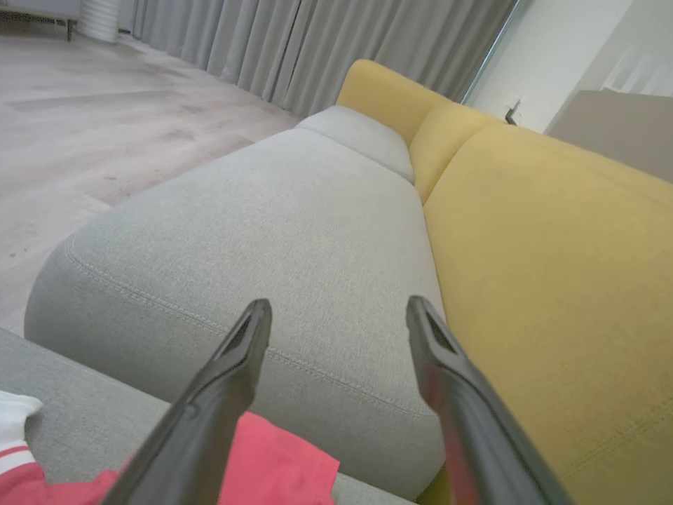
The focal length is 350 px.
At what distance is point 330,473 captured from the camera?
0.233 m

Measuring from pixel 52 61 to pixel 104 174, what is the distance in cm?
126.2

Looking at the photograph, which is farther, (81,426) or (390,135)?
(390,135)

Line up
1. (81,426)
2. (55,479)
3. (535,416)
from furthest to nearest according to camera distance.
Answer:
1. (535,416)
2. (81,426)
3. (55,479)

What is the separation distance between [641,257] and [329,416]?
1.257 ft

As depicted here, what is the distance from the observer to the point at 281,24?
118.96 inches

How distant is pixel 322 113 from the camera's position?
1858mm

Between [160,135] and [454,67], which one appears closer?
[160,135]

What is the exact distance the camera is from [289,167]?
0.824 metres

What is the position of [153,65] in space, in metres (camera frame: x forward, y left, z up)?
(2.623, 1.354, 1.384)

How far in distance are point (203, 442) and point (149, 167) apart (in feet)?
4.803

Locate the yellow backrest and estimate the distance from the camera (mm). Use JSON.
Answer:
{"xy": [586, 280], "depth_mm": 410}

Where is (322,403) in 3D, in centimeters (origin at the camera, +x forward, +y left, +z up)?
(37.9, 1.5, -17.1)

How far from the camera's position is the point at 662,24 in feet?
3.835

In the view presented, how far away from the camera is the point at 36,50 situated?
187.4 centimetres

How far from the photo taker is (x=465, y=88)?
303.6 cm

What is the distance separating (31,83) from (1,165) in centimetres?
82.8

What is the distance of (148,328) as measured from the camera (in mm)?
368
